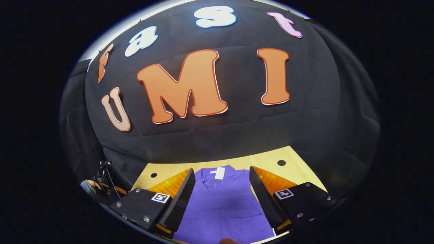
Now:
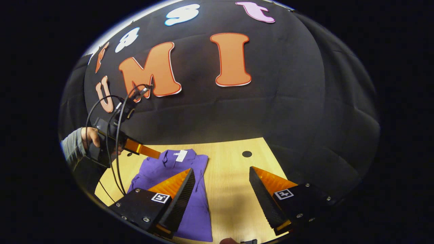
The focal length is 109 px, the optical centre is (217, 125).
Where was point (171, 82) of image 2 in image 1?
[216, 100]
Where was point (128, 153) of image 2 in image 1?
[151, 173]
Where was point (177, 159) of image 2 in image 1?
[216, 177]
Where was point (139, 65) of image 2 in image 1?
[170, 76]
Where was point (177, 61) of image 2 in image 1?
[222, 75]
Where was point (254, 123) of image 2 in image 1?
[286, 134]
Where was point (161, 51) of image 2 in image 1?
[202, 60]
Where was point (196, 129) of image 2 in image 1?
[233, 146]
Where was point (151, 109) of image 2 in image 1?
[184, 129]
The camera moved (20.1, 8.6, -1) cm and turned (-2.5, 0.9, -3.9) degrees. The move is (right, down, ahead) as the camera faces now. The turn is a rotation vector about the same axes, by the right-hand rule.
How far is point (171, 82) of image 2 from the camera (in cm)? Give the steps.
Same point in image 1: (216, 100)
Lens distortion: too large to triangulate
Depth ≈ 43.1 cm
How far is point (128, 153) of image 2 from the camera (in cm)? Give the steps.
Same point in image 1: (151, 173)
Lens distortion: too large to triangulate
Depth ≈ 63.7 cm
